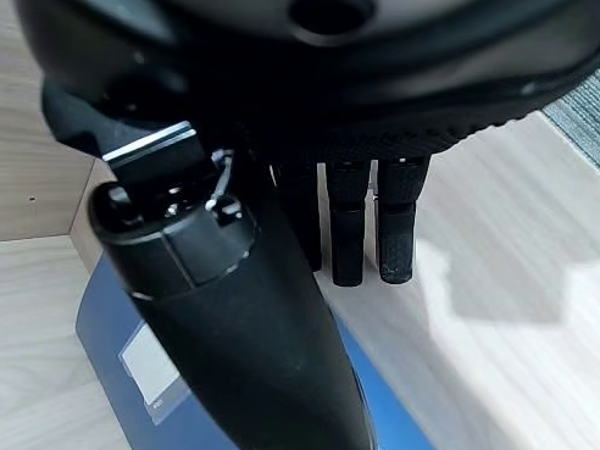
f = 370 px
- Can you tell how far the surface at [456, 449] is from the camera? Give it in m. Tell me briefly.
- That's 0.153 metres.
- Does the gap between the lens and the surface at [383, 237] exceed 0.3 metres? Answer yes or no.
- no
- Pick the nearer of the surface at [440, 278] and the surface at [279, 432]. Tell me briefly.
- the surface at [279, 432]
